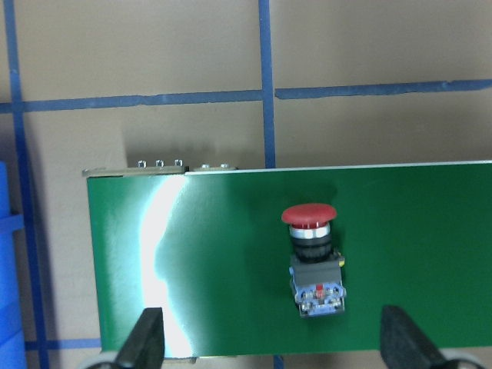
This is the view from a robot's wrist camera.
- Is the red button at (306, 215) still farther away than 8 cm along the line the tool tip is pointing? (Y/N)
- Y
- How far do I need to slide sideways to line up with the red button at (306, 215)?
- Right: 3.0 cm
- How big a vertical shift, in the gripper frame, aims the gripper at the red button at (306, 215)?
- Up: 2.4 cm
